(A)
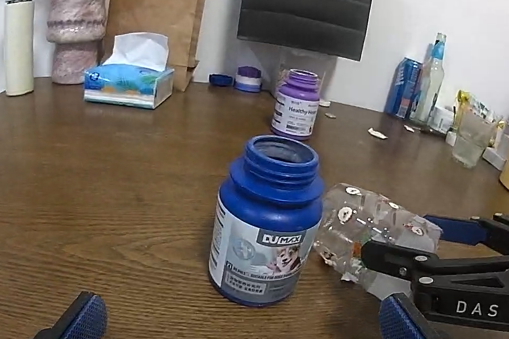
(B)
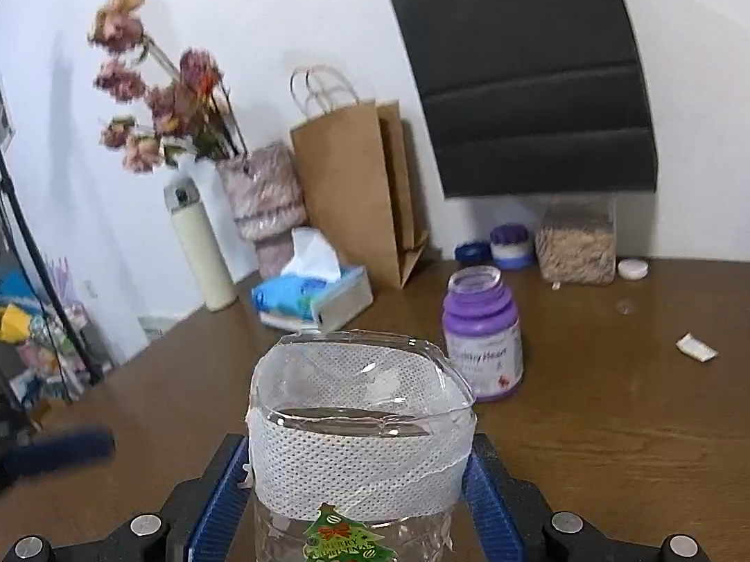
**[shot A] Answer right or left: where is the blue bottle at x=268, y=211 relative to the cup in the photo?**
Left.

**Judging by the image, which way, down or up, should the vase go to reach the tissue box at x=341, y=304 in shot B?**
Down.

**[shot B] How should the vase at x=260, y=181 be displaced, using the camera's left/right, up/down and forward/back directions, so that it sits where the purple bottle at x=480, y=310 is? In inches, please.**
Right: 9.7 inches, down: 8.7 inches, back: 13.0 inches.

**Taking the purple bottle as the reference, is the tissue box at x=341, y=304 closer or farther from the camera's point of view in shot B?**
Farther.

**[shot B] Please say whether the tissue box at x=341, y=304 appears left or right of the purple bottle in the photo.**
Left.

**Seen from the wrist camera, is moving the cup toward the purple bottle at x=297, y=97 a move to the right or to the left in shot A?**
Left.

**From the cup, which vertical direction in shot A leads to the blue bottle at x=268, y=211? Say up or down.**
Down.

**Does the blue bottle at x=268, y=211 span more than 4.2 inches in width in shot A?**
No.

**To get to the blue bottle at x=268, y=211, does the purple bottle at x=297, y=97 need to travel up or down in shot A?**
Down.

